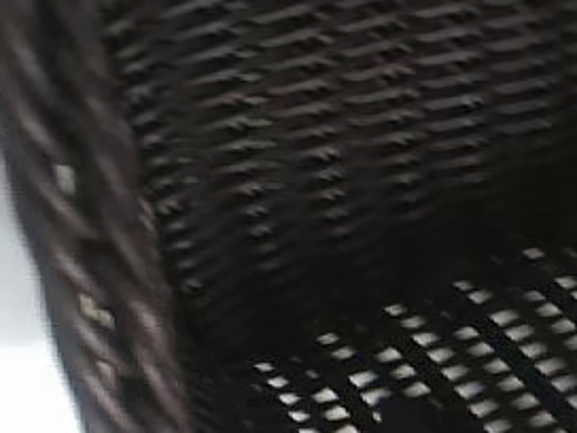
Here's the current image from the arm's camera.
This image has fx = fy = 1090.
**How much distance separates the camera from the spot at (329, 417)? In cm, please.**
27.3 centimetres.

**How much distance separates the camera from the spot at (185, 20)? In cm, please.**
23.8 centimetres.

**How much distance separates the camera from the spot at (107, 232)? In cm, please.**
14.6 centimetres.

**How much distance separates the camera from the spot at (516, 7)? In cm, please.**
27.1 centimetres.

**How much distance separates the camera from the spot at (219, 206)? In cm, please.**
25.7 centimetres.

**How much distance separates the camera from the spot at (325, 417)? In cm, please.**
27.3 centimetres.

